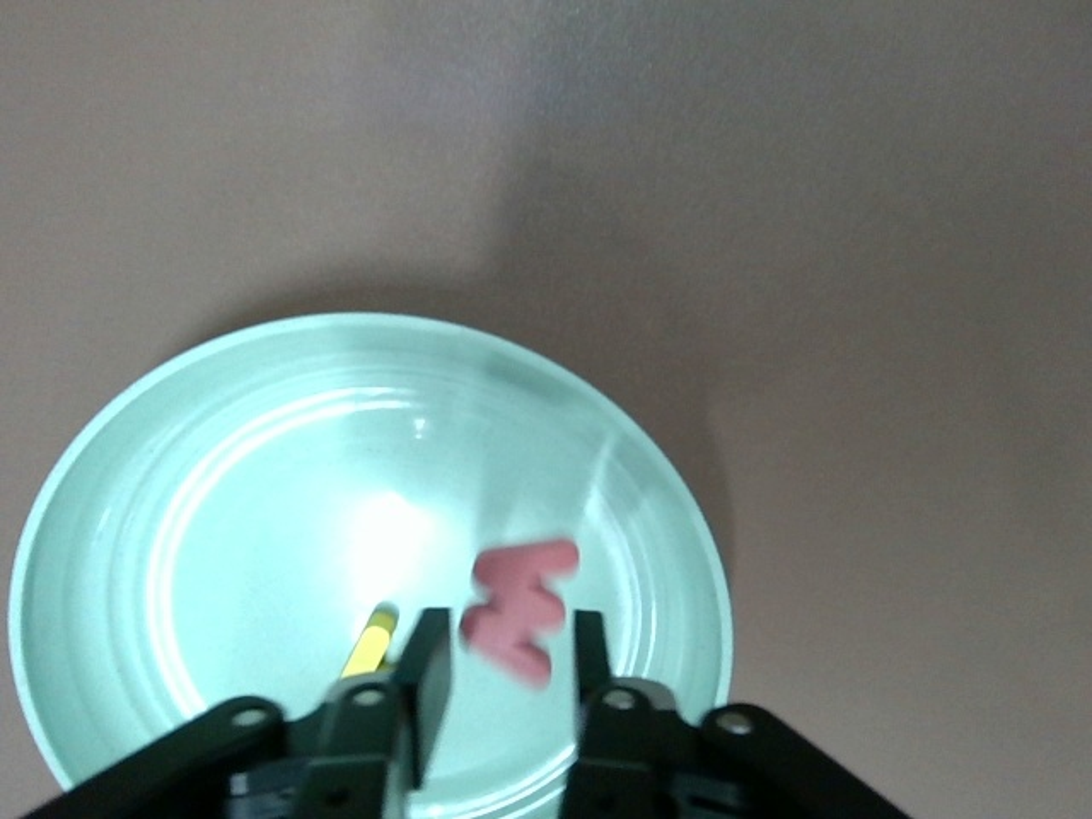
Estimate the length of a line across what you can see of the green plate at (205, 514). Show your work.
Actual size ≈ 18.0 cm
Edge pixels: (13, 570), (693, 498)
Size in pixels = sqrt((693 - 13)^2 + (570 - 498)^2) = 684 px
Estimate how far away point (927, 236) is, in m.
0.191
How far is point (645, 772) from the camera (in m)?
0.092
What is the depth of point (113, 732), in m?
0.200
